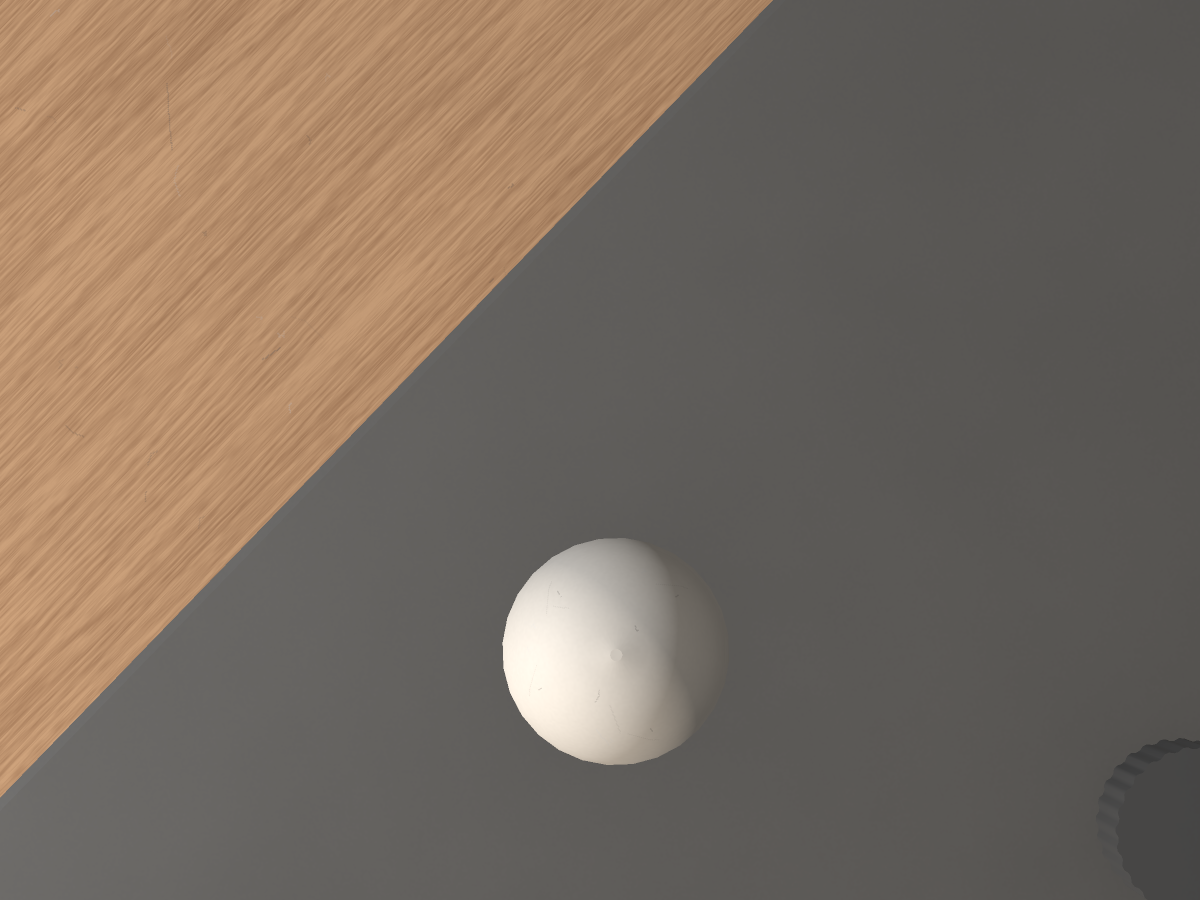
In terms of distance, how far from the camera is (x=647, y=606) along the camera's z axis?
56.4 cm

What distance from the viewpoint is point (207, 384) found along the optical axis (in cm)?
139.1

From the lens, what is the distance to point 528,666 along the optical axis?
568 mm

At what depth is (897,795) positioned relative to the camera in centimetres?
60.3

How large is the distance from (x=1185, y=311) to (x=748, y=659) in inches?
4.32

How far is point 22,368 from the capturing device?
1.392 m

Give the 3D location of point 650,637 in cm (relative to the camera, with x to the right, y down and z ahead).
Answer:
(0.9, 3.4, 56.2)

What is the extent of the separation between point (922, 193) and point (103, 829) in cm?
20.3

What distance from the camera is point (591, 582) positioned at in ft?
1.858

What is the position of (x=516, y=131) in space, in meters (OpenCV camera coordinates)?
(-0.038, -0.144, 1.395)

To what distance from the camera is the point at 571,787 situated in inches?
23.73

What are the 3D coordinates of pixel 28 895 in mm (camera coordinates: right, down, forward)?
(-112, 87, 602)

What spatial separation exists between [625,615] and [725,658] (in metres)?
0.025

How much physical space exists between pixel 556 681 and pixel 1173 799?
11.9 centimetres

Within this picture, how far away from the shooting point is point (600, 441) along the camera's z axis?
1.984 ft

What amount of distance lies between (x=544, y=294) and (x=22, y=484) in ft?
2.706

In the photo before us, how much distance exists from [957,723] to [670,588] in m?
0.072

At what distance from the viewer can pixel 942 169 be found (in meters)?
0.606
